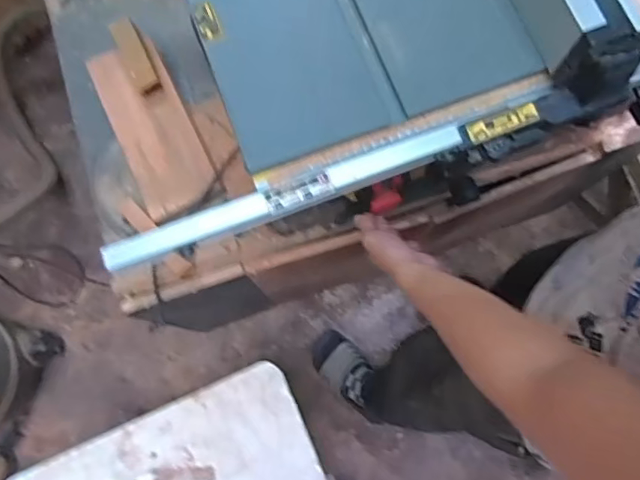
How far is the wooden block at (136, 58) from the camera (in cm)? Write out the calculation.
Edge pixels: (118, 20), (151, 93)
Actual size ≈ 13.1 cm
Apparent size = √((151 - 118)² + (93 - 20)²) = 80 px
Focal length ≈ 520 px
Distance from the camera = focal length · actual size / apparent size = 520 · 13.1 / 80 = 85.2 cm
